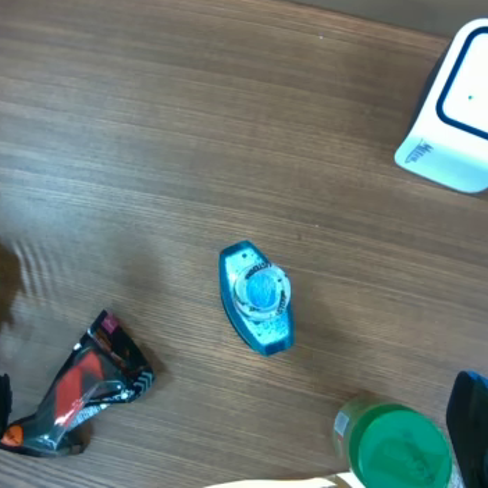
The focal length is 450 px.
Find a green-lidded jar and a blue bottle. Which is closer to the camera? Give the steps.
Green-lidded jar: pixel (388, 440), depth ≈ 31.3 cm
Blue bottle: pixel (256, 287), depth ≈ 24.6 cm
Comparison: 24.6 < 31.3
Closer to the camera: blue bottle
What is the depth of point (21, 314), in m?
0.420
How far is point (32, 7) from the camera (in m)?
0.492
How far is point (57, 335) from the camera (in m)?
0.415
